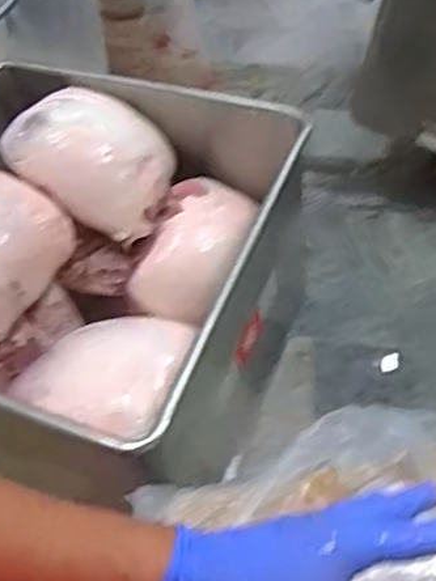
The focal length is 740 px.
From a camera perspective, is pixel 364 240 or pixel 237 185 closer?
pixel 237 185

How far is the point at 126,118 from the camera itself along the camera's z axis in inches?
50.00

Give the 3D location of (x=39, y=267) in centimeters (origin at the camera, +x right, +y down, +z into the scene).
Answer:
(-27.3, -3.6, 112.4)

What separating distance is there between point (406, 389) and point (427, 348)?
10.7 centimetres

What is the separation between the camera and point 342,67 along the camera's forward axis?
7.280 ft

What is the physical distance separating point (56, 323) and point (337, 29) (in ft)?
5.166

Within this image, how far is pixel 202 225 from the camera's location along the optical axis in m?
1.277

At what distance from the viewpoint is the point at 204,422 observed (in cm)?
107.6

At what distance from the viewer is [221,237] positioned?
1.277 meters

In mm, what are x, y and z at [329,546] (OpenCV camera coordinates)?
(62, 143, 450)

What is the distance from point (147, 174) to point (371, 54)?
0.820m

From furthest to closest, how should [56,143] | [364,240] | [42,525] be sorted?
[364,240] > [56,143] > [42,525]

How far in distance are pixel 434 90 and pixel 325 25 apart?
0.753 metres

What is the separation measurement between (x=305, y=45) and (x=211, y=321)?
173.0cm

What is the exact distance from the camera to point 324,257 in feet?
6.412

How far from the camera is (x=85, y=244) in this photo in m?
1.311

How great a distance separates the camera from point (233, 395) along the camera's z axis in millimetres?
1203

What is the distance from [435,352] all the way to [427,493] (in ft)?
4.349

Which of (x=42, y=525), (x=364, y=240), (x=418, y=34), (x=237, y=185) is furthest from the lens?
(x=364, y=240)

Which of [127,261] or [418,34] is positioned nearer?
[127,261]

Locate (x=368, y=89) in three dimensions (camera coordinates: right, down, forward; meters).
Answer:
(0.384, -0.515, 1.880)

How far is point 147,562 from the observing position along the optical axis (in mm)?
429

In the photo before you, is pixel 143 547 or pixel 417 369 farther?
pixel 417 369
